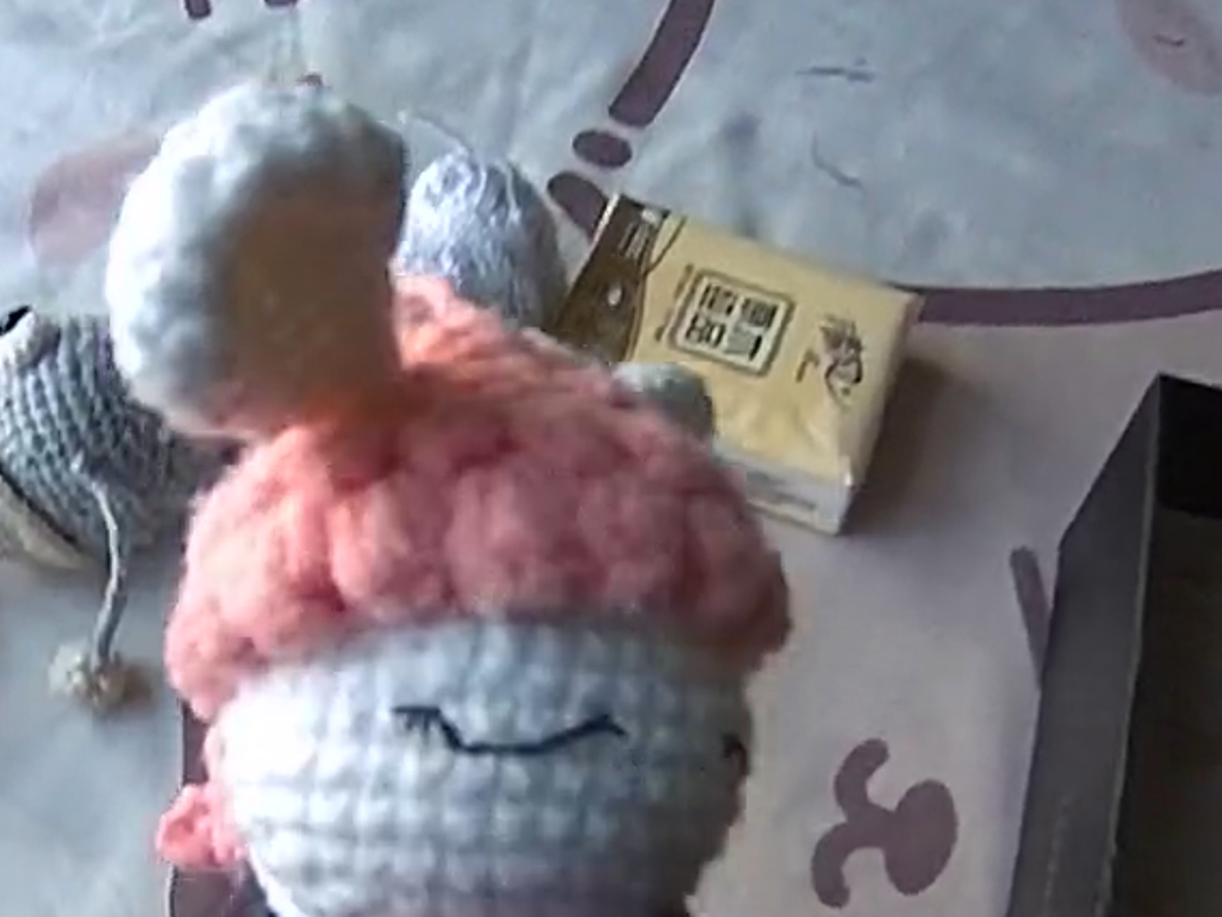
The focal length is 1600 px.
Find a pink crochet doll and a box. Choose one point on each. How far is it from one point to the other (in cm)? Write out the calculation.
Pink crochet doll: pixel (478, 608), depth ≈ 11.3 cm
Box: pixel (788, 345), depth ≈ 33.9 cm
Offset in the image plane ≈ 8.0 cm
Depth offset = 33.9 - 11.3 = 22.6 cm
Straight-line distance = √(offset in the image plane² + depth offset²) = √(8.0² + 22.6²) = 24.0 cm
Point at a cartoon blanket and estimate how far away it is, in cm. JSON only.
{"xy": [1137, 44], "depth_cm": 41.5}
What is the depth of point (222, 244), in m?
0.10
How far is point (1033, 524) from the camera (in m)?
0.34
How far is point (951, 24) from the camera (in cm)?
42.0
